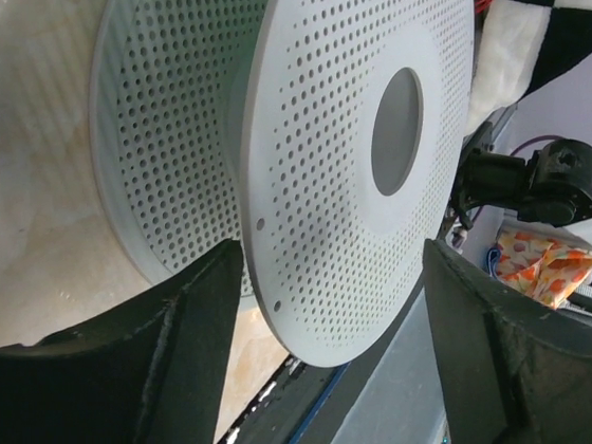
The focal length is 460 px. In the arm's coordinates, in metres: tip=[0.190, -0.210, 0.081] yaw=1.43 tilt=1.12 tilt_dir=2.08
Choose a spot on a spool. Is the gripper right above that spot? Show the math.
Spool: at (285, 52)
Where the gripper would land: (322, 247)
Gap right in the image ≈ -0.022 m
Gap up in the image ≈ 0.062 m
Image right, in the arm's axes = (cos(yaw), sin(yaw)) = (cos(1.43), sin(1.43)) = (0.140, 0.990)
Image up, in the arm's axes = (-sin(yaw), cos(yaw)) = (-0.990, 0.140)
Move = gap right × image right + gap up × image up = -0.022 × (0.140, 0.990) + 0.062 × (-0.990, 0.140) = (-0.064, -0.013) m
Goal = tip + move = (0.190, -0.210) + (-0.064, -0.013) = (0.126, -0.223) m
Length of the move = √((-0.064)² + (-0.013)²) = 0.065 m
Lined up (within 0.02 m)? 0.065 ≥ 0.02, so no
